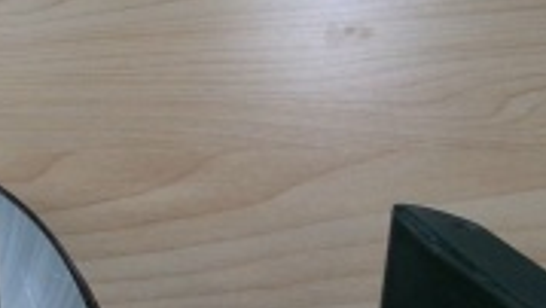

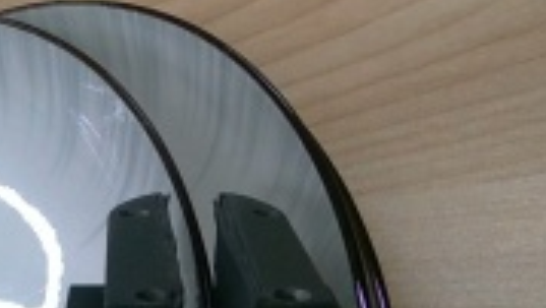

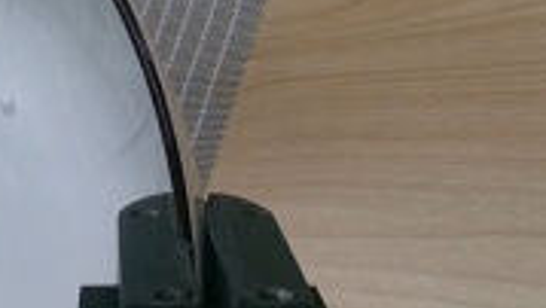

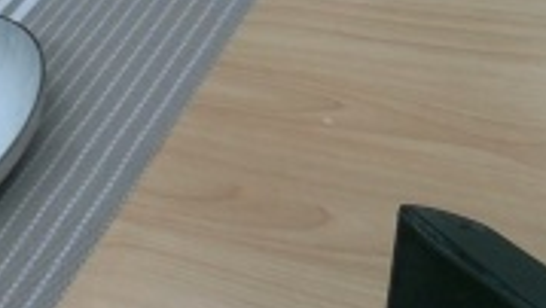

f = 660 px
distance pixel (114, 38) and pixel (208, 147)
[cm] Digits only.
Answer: 11.6
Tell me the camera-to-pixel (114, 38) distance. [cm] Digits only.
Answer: 39.2
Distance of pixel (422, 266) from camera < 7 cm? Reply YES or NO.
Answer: NO.
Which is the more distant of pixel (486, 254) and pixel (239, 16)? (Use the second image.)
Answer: pixel (239, 16)
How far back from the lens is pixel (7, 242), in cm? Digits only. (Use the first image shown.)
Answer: 15.2
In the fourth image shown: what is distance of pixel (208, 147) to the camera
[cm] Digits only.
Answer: 32.1
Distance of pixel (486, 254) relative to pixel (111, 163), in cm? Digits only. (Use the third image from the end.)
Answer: 7.4
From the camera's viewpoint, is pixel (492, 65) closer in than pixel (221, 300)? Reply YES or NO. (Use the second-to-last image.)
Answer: NO.
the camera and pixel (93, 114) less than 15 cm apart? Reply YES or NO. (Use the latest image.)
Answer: NO.
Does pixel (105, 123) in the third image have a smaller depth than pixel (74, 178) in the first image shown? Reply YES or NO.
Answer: YES.
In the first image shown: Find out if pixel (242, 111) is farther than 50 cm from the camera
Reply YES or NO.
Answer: NO.
